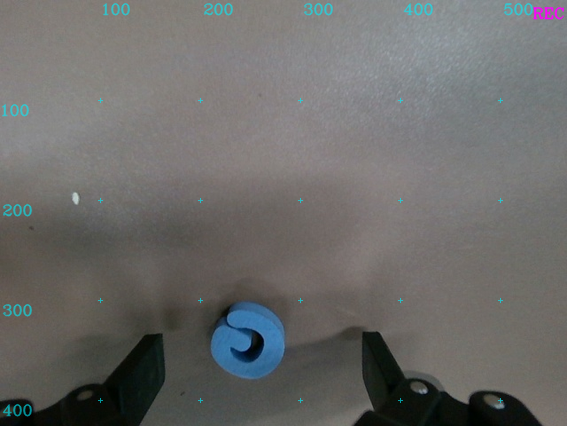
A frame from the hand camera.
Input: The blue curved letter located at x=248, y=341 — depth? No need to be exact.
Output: 146 mm.
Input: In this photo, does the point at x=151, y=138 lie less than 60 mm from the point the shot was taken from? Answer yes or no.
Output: No.
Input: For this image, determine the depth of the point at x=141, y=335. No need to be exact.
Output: 157 mm.
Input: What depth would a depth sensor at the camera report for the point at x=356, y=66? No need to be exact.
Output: 133 mm.
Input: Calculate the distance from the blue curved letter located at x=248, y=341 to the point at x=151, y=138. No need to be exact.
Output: 94 mm.
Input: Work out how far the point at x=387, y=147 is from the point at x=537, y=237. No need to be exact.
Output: 75 mm.
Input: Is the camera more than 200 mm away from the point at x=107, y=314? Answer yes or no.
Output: No.
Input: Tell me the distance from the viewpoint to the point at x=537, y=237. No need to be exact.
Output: 143 mm.
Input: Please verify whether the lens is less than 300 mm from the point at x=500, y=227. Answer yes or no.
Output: Yes.
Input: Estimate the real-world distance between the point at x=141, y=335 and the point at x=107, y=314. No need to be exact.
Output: 18 mm.
